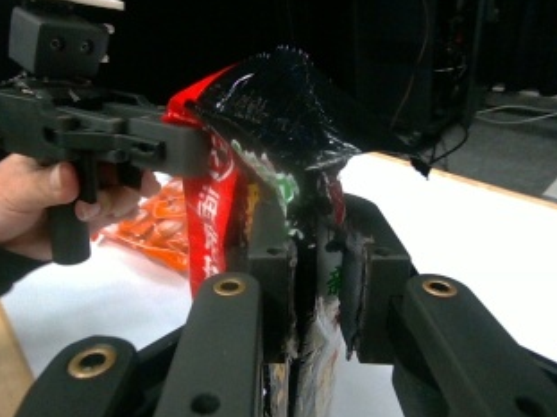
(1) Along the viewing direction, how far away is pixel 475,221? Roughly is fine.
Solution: 0.44 metres
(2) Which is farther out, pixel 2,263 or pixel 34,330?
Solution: Pixel 34,330
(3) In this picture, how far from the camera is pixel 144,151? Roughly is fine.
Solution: 0.18 metres
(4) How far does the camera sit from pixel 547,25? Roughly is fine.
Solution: 1.76 metres
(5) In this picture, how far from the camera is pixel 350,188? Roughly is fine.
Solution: 0.53 metres
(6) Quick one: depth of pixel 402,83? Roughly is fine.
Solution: 1.54 metres
